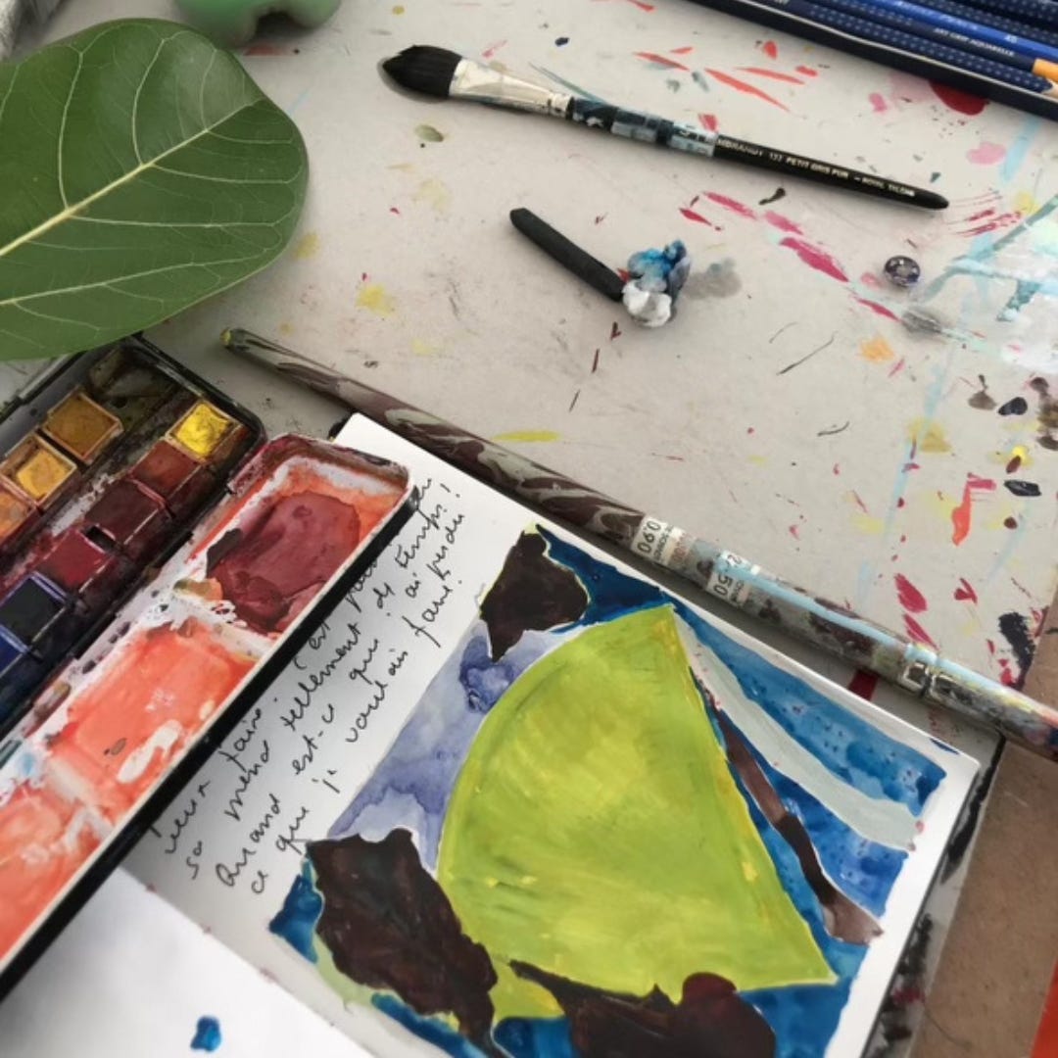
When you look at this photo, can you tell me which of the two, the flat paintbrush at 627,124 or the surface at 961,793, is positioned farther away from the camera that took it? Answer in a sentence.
As for the flat paintbrush at 627,124 and the surface at 961,793, the farther away is the flat paintbrush at 627,124.
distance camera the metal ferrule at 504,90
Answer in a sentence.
From the viewpoint of this photo, the metal ferrule at 504,90 is 52.5 cm away.
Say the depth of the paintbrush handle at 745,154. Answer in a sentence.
The camera is separated from the paintbrush handle at 745,154 by 51.2 cm.
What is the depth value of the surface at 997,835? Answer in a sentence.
The distance between the lens and the surface at 997,835 is 42.3 cm.
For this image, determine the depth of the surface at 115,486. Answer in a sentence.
As far as I can tell, the surface at 115,486 is 44.1 cm from the camera.
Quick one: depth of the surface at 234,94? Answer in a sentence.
The distance from the camera to the surface at 234,94 is 48.5 cm.
